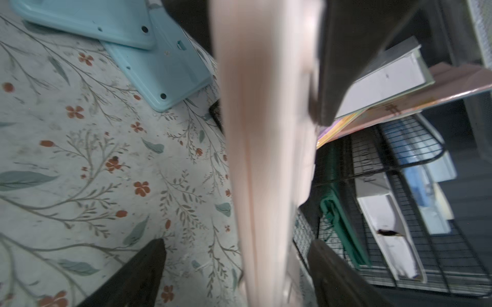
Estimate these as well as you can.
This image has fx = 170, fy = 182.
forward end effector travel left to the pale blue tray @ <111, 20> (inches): 7
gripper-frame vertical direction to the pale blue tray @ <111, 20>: up
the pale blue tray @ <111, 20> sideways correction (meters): left by 0.14
